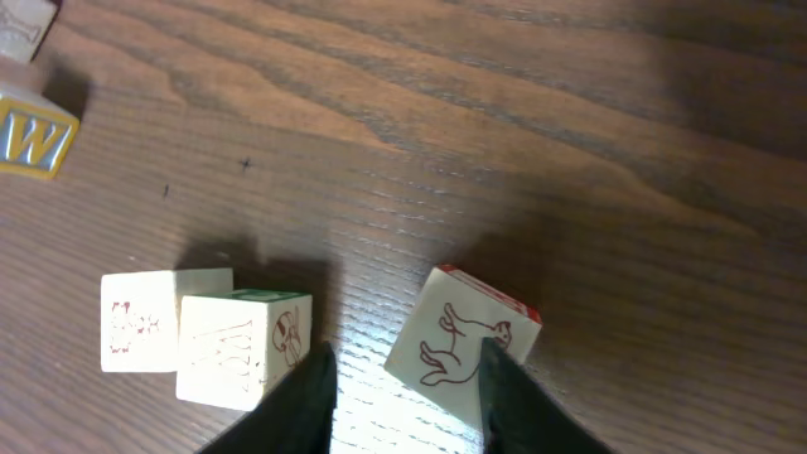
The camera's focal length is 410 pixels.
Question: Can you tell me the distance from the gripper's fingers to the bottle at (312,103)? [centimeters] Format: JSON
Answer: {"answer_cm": null}

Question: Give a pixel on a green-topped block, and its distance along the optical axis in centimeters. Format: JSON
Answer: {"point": [242, 347], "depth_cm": 11.6}

